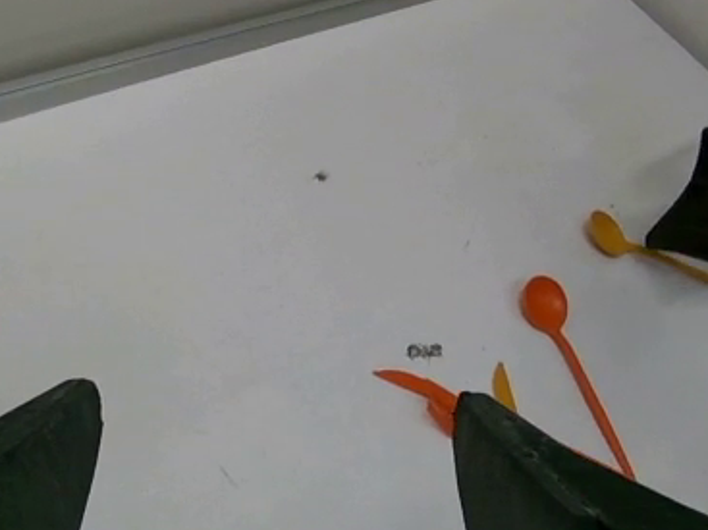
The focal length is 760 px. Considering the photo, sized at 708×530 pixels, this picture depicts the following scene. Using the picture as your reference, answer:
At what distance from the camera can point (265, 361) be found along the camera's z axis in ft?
1.660

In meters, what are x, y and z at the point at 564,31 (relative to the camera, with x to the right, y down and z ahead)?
(0.225, -0.250, 0.849)

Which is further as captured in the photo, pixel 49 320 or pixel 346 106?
pixel 346 106

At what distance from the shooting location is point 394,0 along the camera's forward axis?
802 millimetres

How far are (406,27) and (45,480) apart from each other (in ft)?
2.332

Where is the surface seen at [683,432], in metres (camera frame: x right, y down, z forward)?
(0.250, 0.128, 0.582)

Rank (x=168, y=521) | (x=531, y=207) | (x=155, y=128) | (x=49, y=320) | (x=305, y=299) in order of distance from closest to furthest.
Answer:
(x=168, y=521) < (x=49, y=320) < (x=305, y=299) < (x=155, y=128) < (x=531, y=207)

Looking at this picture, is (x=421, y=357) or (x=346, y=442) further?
(x=421, y=357)

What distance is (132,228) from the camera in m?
0.533

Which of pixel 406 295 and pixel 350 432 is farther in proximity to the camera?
pixel 406 295

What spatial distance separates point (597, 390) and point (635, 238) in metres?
0.177

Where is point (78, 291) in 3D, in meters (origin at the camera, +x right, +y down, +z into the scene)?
(-0.183, 0.018, 0.492)

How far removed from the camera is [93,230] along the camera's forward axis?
52.2cm

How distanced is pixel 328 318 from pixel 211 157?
0.163m

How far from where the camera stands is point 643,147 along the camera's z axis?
30.42 inches

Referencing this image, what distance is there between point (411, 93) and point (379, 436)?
34.6 cm

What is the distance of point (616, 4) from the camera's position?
91.6 cm

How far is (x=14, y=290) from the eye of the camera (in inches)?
18.82

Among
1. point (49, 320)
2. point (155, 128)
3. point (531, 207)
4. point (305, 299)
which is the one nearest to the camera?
point (49, 320)

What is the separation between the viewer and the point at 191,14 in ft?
2.201

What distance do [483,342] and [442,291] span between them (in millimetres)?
49

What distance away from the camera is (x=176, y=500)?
433mm

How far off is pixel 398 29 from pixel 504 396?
39.3cm
